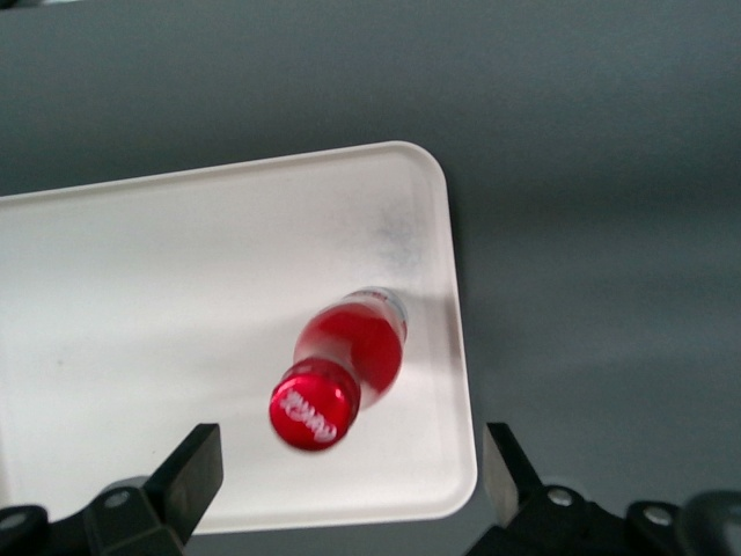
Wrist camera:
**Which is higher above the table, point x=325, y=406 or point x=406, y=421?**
Point x=325, y=406 is higher.

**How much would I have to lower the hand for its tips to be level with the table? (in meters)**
I'd estimate 0.167 m.

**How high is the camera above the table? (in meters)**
It's 0.317 m up.

